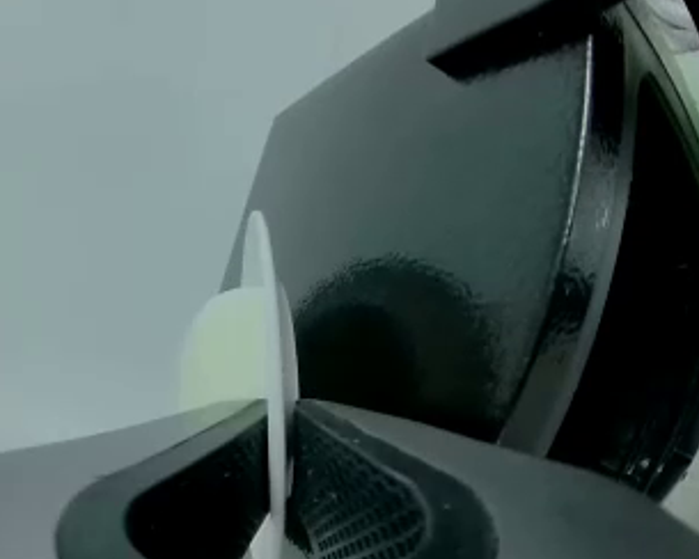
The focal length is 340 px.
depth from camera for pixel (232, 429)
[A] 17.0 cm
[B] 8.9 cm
B
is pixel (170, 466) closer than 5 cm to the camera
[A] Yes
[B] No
B
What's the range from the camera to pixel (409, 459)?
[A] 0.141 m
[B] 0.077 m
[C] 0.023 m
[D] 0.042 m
B
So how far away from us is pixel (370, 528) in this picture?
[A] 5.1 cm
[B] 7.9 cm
B
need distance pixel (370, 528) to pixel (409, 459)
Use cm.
2.2 cm
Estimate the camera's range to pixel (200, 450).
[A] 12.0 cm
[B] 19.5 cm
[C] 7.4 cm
C
